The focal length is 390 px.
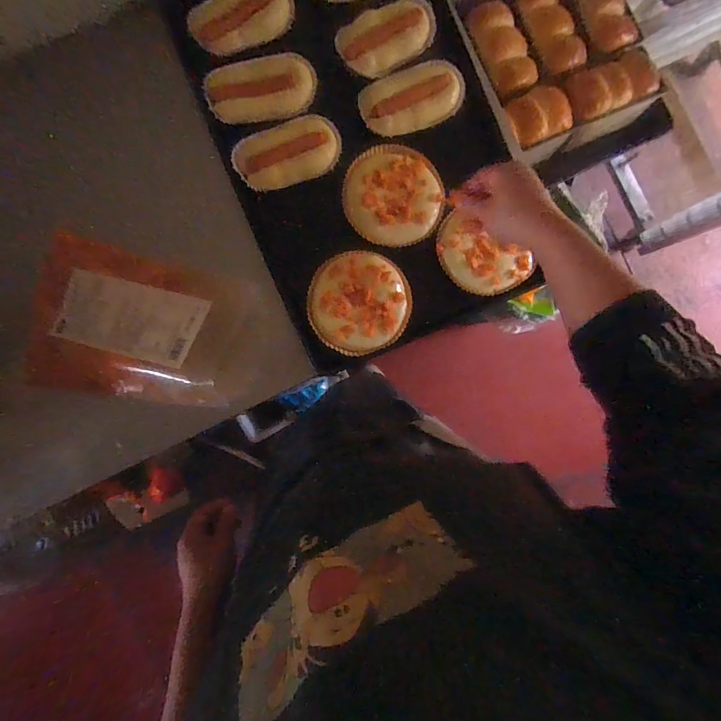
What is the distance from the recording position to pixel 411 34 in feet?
1.902

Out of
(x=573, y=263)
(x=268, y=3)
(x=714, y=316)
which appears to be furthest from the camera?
(x=714, y=316)

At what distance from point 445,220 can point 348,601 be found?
517 mm

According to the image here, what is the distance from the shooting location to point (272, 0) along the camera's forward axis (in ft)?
1.826

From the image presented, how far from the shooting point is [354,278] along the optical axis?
1.863 feet

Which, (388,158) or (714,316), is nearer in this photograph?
(388,158)

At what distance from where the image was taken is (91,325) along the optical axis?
0.510 metres

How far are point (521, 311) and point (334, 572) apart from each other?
992 mm

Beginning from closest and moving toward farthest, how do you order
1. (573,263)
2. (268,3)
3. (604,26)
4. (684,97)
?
(573,263), (268,3), (604,26), (684,97)

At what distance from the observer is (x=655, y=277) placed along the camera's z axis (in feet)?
5.366

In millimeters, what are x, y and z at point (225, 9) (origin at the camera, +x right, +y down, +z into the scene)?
(-188, -491, 543)

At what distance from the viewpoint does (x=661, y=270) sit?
1634 mm

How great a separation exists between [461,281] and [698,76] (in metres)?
2.078

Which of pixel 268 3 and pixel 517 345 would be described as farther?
pixel 517 345

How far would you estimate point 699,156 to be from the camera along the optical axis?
1.619 metres

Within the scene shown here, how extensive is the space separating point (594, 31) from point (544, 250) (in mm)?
780

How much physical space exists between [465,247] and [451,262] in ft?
0.094

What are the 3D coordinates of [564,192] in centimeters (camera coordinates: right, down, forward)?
(57.2, -47.0, 109.0)

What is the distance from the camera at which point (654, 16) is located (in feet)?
3.705

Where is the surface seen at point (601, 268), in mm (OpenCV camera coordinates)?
(250, -96, 403)

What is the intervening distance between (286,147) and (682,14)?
1.385 meters

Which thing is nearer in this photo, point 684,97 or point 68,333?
point 68,333

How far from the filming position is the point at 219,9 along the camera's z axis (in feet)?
1.774
